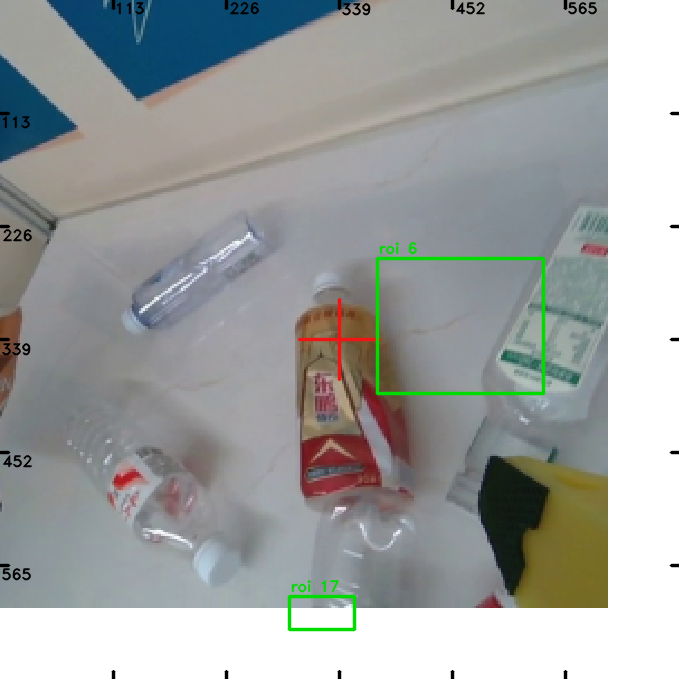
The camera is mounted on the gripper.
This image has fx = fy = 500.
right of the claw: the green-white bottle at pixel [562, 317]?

Yep

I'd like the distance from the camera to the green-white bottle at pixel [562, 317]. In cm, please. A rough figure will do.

27

